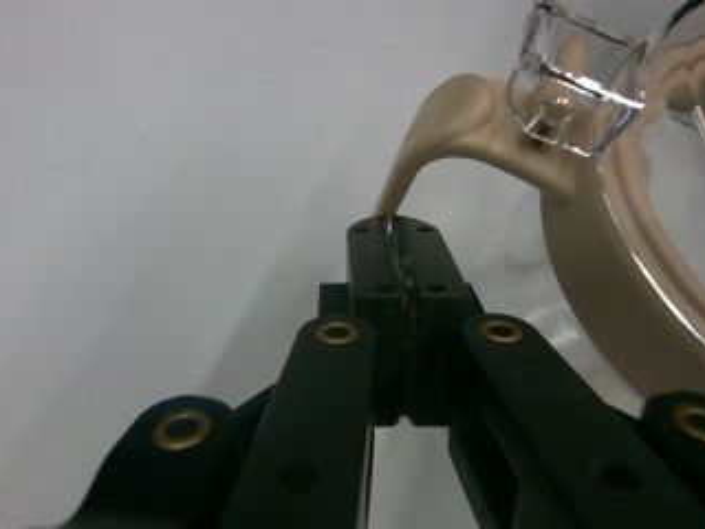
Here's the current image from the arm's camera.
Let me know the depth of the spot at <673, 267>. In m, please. about 0.081 m
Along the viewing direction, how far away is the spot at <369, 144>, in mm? about 193 mm
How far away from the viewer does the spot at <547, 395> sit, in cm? about 6.2 cm
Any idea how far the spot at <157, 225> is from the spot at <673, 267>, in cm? about 14.7 cm
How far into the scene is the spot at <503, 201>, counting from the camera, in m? about 0.189 m
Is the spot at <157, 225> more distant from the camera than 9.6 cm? yes
